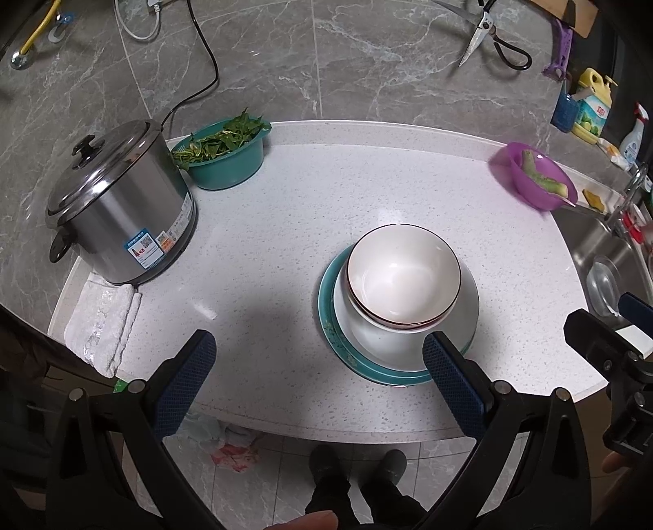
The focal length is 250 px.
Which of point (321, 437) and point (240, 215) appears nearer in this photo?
point (321, 437)

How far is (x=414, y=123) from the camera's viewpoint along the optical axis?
1.545 ft

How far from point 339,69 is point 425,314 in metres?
0.463

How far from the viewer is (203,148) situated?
1.439 ft

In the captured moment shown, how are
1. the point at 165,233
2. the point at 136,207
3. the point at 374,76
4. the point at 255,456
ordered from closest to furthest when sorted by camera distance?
the point at 136,207
the point at 165,233
the point at 374,76
the point at 255,456

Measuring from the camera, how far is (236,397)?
26.1 cm

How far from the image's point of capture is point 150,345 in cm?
29.8

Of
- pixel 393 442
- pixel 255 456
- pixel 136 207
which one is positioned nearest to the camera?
pixel 393 442

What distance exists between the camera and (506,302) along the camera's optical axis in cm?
29.9

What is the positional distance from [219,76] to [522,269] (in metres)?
0.693

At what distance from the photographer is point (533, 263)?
0.330 m

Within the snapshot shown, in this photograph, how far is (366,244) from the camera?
0.815ft

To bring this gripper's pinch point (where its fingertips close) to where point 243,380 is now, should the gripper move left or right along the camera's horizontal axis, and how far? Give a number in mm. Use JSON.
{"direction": "left", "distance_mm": 90}

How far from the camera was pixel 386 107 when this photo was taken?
449 mm

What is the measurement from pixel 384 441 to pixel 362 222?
1.021ft

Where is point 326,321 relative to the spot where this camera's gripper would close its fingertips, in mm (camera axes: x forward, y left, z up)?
(140, -8, -28)

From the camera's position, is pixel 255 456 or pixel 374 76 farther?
pixel 255 456

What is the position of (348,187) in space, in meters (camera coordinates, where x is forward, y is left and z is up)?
(0.444, -0.052, 0.138)

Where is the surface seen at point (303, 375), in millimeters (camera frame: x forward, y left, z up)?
(274, 19, -128)

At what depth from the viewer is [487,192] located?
43.1 cm

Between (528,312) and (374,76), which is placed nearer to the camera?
(528,312)

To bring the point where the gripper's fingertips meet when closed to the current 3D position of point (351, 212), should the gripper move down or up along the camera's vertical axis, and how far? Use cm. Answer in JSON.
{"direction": "up", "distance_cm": 12.0}

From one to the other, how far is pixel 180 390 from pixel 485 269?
0.403 meters

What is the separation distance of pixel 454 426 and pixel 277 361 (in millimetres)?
228

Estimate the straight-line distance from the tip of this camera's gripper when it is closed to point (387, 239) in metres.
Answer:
0.155

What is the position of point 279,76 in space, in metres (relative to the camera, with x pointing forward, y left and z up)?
(0.410, 0.081, 0.382)

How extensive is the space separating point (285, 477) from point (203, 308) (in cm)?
93.8
